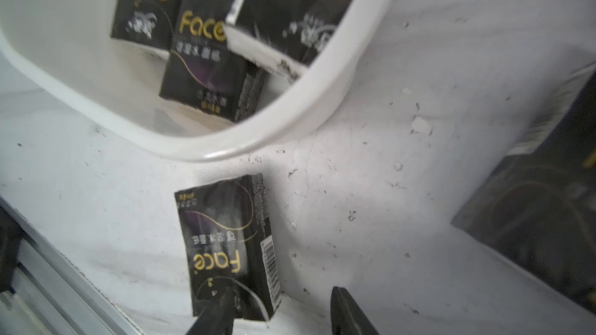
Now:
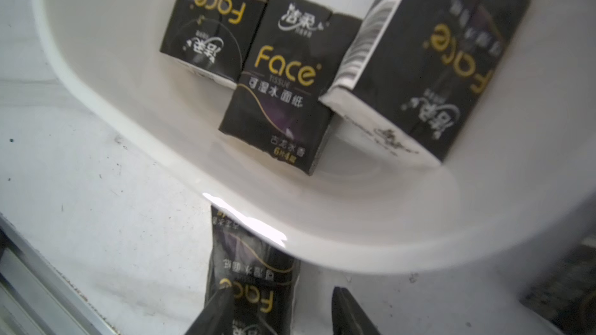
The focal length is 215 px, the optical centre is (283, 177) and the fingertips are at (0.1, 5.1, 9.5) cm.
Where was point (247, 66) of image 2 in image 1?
[174, 33]
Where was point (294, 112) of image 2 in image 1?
[214, 66]
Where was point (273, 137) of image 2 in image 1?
[199, 92]
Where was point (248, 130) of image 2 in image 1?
[181, 91]
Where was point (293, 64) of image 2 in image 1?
[208, 22]
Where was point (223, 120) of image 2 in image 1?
[162, 87]
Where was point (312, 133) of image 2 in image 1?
[231, 83]
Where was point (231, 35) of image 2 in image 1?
[162, 9]
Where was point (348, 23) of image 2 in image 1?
out of view
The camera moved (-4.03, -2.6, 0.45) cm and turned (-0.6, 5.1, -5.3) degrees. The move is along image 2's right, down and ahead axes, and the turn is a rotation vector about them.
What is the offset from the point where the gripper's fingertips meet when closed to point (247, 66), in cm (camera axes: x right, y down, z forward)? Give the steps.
Same point in image 1: (174, 33)
Lens distortion: small
Without the rotation = (174, 33) rotated by (0.6, -5.1, 5.3) degrees = (163, 12)
Parallax in x = 163 − 247 = -84 px
Pixels from centre = 163 − 283 = -120 px
Depth = (focal length × move right − pixels from centre × move ahead) / parallax = (215 × (-4.03) − (-120) × 0.45) / (-84) = (-866.45 − (-54)) / (-84) = -812.45 / (-84) = 9.7 cm
Right of the camera ≈ -1.6 cm
Down from the camera ≈ -4.7 cm
Offset = (right, down, depth) − fingertips = (-1.6, -4.7, 9.7) − (0.1, 5.1, 9.5) = (-1.7, -9.8, 0.2) cm
Would closing now pinch that exact spot? no
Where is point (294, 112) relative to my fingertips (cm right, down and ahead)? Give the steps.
Same point in image 1: (214, 66)
Lens distortion: small
Without the rotation = (214, 66) rotated by (0.6, -5.1, 5.3) degrees = (203, 53)
Parallax in x = 203 − 294 = -91 px
Pixels from centre = 203 − 283 = -80 px
Depth = (focal length × move right − pixels from centre × move ahead) / parallax = (215 × (-4.03) − (-80) × 0.45) / (-91) = (-866.45 − (-36)) / (-91) = -830.45 / (-91) = 9.1 cm
Right of the camera ≈ 0.5 cm
Down from the camera ≈ -2.6 cm
Offset = (right, down, depth) − fingertips = (0.5, -2.6, 9.1) − (0.1, 5.1, 9.5) = (0.4, -7.7, -0.4) cm
Would closing now pinch that exact spot? no
